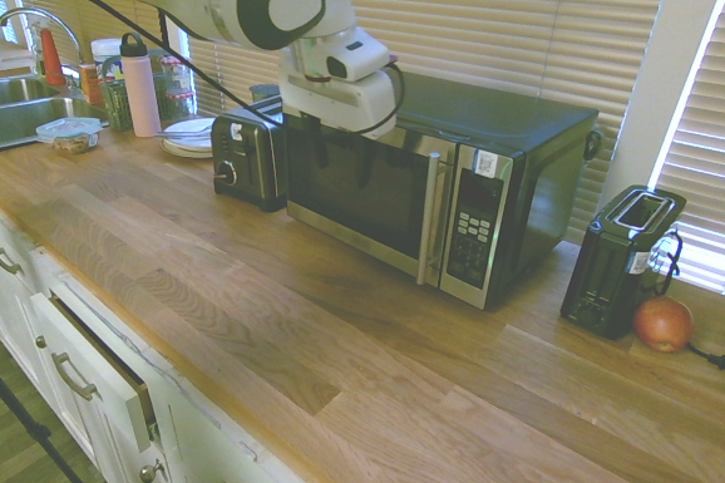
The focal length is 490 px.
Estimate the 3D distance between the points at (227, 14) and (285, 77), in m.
0.205
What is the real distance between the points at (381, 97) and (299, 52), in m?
0.114
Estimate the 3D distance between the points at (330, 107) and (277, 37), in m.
0.157
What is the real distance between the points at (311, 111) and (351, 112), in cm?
9.0
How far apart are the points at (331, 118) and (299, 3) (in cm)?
18.0
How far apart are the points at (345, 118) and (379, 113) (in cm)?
6.2
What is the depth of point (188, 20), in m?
0.553
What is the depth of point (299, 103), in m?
0.701
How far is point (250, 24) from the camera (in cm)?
48.7
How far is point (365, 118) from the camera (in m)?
0.600
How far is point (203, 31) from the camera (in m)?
0.554
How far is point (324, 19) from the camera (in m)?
0.554
